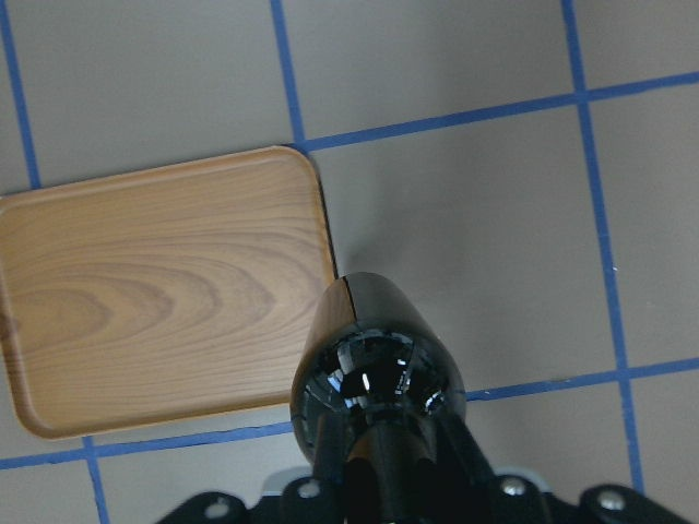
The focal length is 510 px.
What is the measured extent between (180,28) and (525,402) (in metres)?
0.446

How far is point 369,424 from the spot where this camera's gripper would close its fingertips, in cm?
1.2

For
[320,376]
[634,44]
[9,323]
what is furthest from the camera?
[9,323]

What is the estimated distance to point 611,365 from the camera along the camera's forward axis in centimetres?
44.1

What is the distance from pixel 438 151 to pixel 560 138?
0.104m

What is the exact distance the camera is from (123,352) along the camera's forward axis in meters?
0.456

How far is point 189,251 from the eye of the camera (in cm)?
44.8

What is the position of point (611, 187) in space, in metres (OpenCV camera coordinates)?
(0.220, -0.063, 0.432)

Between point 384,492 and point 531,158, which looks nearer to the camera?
point 384,492

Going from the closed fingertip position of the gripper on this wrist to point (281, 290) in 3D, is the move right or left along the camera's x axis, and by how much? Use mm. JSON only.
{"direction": "left", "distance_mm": 76}

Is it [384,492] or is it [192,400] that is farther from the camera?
[192,400]

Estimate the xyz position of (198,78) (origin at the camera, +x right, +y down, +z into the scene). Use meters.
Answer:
(-0.136, -0.160, 0.442)

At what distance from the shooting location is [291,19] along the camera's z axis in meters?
0.435

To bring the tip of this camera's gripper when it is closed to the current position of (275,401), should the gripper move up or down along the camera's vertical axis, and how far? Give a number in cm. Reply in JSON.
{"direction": "down", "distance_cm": 6.7}

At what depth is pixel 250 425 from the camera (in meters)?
0.457

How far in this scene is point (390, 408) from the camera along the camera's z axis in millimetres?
177

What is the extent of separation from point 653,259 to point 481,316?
15.5 centimetres

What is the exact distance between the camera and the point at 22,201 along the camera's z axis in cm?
45.0

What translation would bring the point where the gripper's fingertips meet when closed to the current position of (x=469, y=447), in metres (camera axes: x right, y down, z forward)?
(0.019, -0.008, -0.024)

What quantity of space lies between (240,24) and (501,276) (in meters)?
0.315

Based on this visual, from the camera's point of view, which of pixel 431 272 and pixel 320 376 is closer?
pixel 320 376

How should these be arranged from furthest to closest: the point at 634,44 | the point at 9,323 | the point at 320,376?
the point at 9,323, the point at 634,44, the point at 320,376

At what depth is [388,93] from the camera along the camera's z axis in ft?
1.428

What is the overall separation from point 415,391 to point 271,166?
0.984 feet

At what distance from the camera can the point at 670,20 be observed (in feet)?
1.384

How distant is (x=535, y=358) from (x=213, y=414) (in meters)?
0.291

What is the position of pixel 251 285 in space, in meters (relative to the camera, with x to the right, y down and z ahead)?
(-0.091, 0.022, 0.447)
